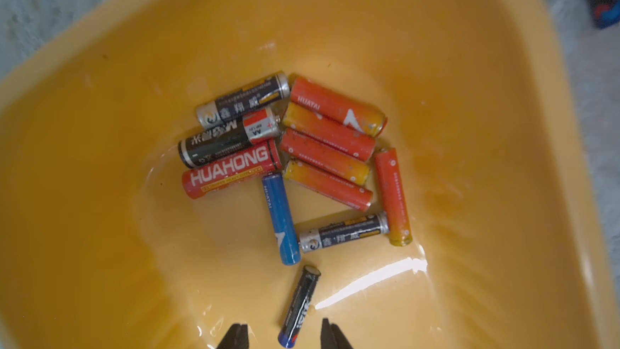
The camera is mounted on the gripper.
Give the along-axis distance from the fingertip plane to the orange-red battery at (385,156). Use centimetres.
3.9
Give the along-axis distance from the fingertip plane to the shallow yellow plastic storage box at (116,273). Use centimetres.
2.1
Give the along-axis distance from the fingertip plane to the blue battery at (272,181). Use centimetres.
4.0
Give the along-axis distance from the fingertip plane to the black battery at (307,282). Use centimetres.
2.7
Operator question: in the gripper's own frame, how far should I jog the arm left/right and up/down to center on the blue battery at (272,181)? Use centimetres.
left by 0.7, up by 4.3
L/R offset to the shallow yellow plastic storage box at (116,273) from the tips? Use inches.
left by 3.1
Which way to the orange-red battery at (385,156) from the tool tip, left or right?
right
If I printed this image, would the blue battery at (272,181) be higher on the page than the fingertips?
yes
